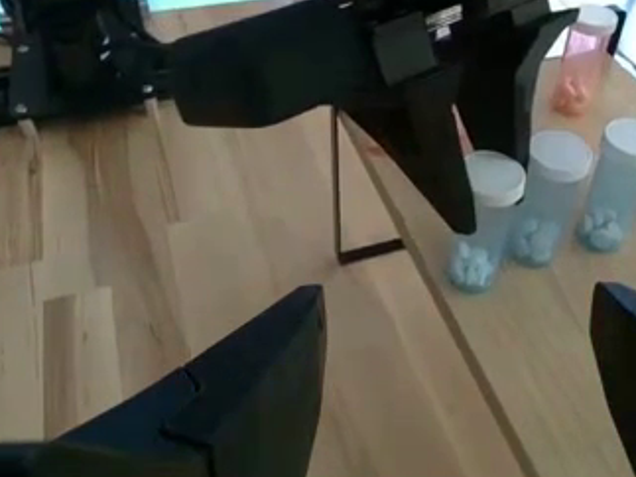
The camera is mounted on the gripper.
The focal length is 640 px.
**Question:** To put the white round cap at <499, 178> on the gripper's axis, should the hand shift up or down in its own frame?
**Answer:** down

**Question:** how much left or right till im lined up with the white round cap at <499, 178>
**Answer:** right: 2.6cm

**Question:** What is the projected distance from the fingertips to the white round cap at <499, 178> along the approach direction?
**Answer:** about 15.0cm

